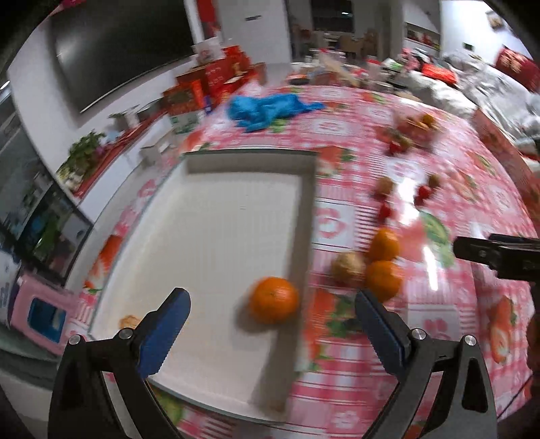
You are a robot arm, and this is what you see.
Is the blue cloth located at (267, 107) farther from the camera than the small brown-yellow fruit located at (130, 321), or is it the other way around?

The blue cloth

Planning a pinch grasp: is the orange located at (273, 299) narrower than the 0.7 inches finger gap? True or false?

False

What's nearer the camera in this picture, the orange located at (273, 299) or the white tray located at (215, 219)?

The orange

What's the length of the vector from the brown fruit located at (348, 268) to the orange located at (273, 299)?

2.8 inches

How far from the camera would you say the brown fruit located at (348, 268) is?

6.7 inches

